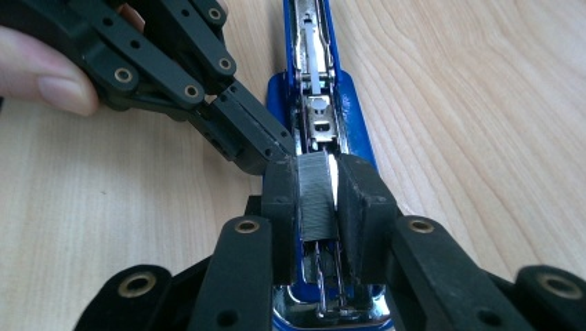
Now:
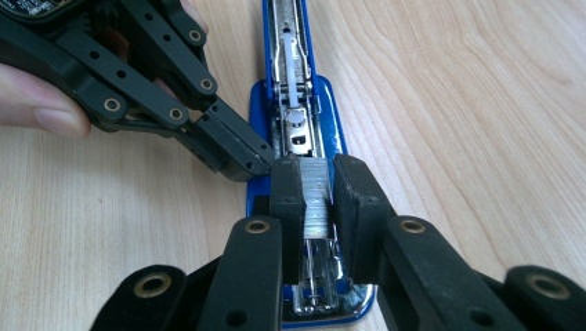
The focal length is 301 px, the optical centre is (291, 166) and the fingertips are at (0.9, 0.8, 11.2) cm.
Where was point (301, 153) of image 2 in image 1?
[324, 140]
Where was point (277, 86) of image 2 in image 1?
[298, 73]
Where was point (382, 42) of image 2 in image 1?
[402, 41]
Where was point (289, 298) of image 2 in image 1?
[310, 300]
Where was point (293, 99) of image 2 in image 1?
[315, 87]
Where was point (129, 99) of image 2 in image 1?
[142, 73]
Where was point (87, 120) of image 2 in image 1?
[96, 94]
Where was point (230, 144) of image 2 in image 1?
[248, 128]
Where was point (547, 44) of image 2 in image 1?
[576, 46]
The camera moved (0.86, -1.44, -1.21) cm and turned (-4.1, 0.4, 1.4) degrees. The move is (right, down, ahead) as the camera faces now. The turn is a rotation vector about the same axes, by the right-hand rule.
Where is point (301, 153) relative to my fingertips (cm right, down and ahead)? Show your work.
Match in image 1: (324, 140)
Lens distortion: small
Corrected for the turn = (324, 140) rotated by (4.1, -0.4, -1.4) degrees = (321, 117)
Disparity in y = 117 - 153 = -36 px
Pixels from centre = 117 - 166 = -49 px
Depth = (focal length * move down - pixels from centre * move ahead) / disparity = (301 * (-1.44) - (-49) * (-1.21)) / (-36) = (-433.44 - 59.29) / (-36) = -492.73 / (-36) = 13.7 cm
Right of the camera = (x - centre x) * depth / focal length = (301 - 291) * 13.7 / 301 = 0.5 cm
Down from the camera = (y - centre y) * depth / focal length = (153 - 166) * 13.7 / 301 = -0.6 cm
From the fingertips = (right, down, depth) - fingertips = (0.5, -0.6, 13.7) - (0.9, 0.8, 11.2) = (-0.4, -1.4, 2.5) cm
If I closed now, would that point be between the fingertips? no
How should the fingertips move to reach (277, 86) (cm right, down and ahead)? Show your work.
Match in image 1: (298, 73)
Lens distortion: small
Corrected for the turn = (298, 73) rotated by (4.1, -0.4, -1.4) degrees = (293, 49)
Disparity in y = 49 - 86 = -37 px
Pixels from centre = 49 - 166 = -117 px
Depth = (focal length * move down - pixels from centre * move ahead) / disparity = (301 * (-1.44) - (-117) * (-1.21)) / (-37) = (-433.44 - 141.57) / (-37) = -575.01 / (-37) = 15.5 cm
Right of the camera = (x - centre x) * depth / focal length = (277 - 291) * 15.5 / 301 = -0.7 cm
Down from the camera = (y - centre y) * depth / focal length = (86 - 166) * 15.5 / 301 = -4.1 cm
From the fingertips = (right, down, depth) - fingertips = (-0.7, -4.1, 15.5) - (0.9, 0.8, 11.2) = (-1.6, -4.9, 4.3) cm
If I closed now, would that point be between the fingertips? no
